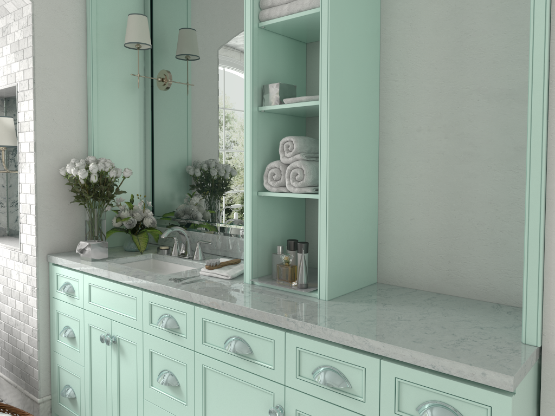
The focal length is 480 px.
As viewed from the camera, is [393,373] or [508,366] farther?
[393,373]

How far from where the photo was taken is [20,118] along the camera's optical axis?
3162mm

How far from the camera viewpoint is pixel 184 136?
332cm

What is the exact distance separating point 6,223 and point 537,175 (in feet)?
12.3

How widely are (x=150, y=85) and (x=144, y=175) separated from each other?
671mm

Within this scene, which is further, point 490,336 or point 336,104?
point 336,104

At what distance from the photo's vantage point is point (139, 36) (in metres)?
3.20

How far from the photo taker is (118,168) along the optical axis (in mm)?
3227

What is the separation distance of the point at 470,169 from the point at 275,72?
105cm

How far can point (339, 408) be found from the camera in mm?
1698

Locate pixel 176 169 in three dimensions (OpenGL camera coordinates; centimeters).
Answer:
(-71, 13, -339)

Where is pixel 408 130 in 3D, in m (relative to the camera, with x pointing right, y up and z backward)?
(0.62, 0.27, -2.27)

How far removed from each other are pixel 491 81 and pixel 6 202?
3563 millimetres

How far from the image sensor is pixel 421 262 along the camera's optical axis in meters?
2.24

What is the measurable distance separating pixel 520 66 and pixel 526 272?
34.6 inches

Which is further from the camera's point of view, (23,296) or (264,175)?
(23,296)

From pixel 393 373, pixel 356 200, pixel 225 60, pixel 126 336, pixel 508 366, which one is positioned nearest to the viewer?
pixel 508 366

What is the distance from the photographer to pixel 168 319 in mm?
2299

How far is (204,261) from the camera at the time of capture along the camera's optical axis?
2908mm

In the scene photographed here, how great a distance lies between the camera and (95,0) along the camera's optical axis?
10.7 feet

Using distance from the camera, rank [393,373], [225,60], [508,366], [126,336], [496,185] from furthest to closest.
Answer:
[225,60]
[126,336]
[496,185]
[393,373]
[508,366]

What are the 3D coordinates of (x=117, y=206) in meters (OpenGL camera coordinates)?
(-1.10, -0.13, -3.30)

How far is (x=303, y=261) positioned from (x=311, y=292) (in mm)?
143
